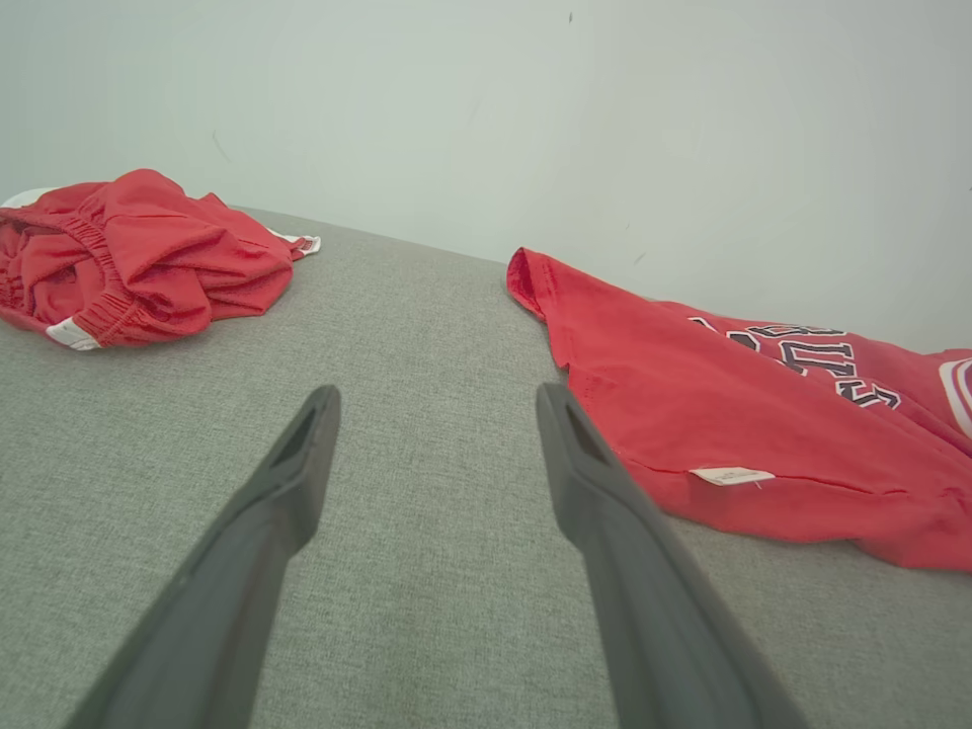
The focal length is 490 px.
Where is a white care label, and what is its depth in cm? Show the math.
Position in the image: (726, 477)
Opposite edges: (700, 477), (772, 473)
Span in pixels = √((772 - 700)² + (477 - 473)²) = 72 px
True span ≈ 3.5 cm
Distance from the camera = focal length · true span / span in pixels = 490 · 3.5 / 72 = 23.8 cm
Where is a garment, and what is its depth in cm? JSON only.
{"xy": [109, 264], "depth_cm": 27.8}
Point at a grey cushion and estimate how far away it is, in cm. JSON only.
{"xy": [14, 469], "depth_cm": 20.3}
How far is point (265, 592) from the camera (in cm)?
7.0
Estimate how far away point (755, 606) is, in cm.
21.6
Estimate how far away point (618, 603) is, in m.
0.067
